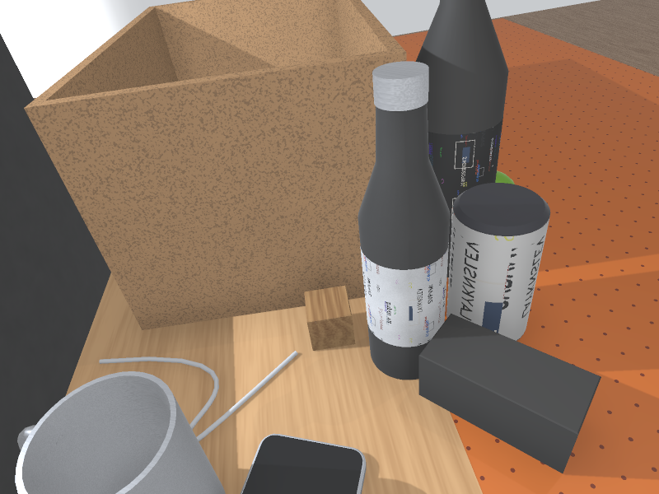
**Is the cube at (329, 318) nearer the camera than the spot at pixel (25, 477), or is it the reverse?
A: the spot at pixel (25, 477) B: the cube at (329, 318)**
A

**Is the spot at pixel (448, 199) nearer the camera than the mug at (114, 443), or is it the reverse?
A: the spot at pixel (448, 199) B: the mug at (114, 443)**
B

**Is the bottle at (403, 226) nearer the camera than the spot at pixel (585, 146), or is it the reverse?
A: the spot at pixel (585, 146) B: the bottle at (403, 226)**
B

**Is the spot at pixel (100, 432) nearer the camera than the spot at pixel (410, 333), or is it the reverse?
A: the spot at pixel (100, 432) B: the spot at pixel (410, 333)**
A

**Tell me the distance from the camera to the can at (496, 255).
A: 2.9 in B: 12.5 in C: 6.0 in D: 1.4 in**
B

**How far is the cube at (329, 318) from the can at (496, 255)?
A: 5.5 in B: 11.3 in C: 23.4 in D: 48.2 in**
A

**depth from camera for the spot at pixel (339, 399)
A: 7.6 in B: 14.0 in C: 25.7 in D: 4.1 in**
B

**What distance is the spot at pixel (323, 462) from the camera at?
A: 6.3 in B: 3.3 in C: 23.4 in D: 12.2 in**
D

